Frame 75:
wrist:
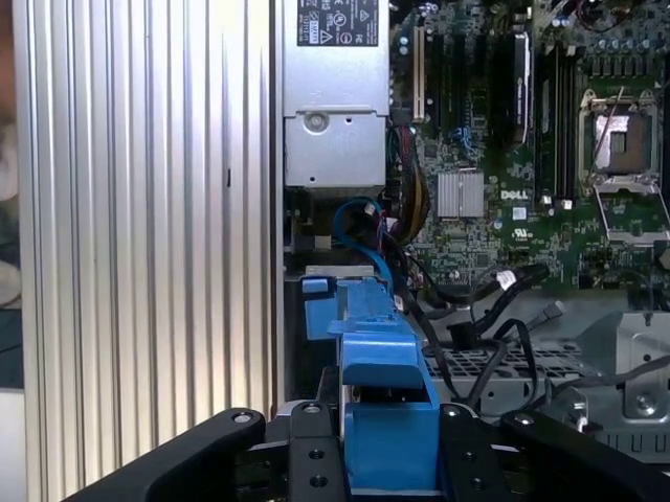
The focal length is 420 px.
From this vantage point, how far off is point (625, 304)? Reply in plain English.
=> From the lens, point (625, 304) is about 413 millimetres away.
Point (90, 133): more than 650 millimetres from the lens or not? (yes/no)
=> no
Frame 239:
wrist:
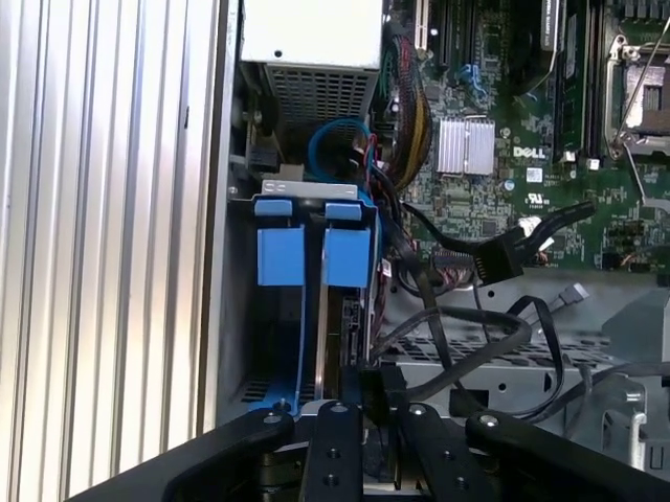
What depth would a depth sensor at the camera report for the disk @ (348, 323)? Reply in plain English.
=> The depth of the disk @ (348, 323) is 196 millimetres.
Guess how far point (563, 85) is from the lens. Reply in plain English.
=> Point (563, 85) appears at a camera distance of 321 millimetres.
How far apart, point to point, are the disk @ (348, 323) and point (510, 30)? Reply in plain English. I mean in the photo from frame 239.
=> Measured in 3D, the distance from the disk @ (348, 323) to point (510, 30) is 273 millimetres.
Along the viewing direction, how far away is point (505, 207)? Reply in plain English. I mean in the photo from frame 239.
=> From where the picture was taken, point (505, 207) is about 330 millimetres away.
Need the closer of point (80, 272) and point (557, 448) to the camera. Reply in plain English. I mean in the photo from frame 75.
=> Weighing point (80, 272) against point (557, 448) for camera distance, the nearer is point (557, 448).
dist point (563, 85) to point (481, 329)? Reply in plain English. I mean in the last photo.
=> The distance separating point (563, 85) and point (481, 329) is roughly 204 millimetres.
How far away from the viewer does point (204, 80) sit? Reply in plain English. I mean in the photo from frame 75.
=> Point (204, 80) appears at a camera distance of 418 millimetres.
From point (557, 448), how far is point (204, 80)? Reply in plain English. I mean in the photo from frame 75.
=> Point (557, 448) and point (204, 80) are 435 millimetres apart.
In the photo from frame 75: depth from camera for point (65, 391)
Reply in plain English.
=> Point (65, 391) lies at roughly 431 millimetres from the camera.
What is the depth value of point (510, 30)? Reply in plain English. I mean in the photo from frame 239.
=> In camera coordinates, point (510, 30) has a depth of 318 millimetres.
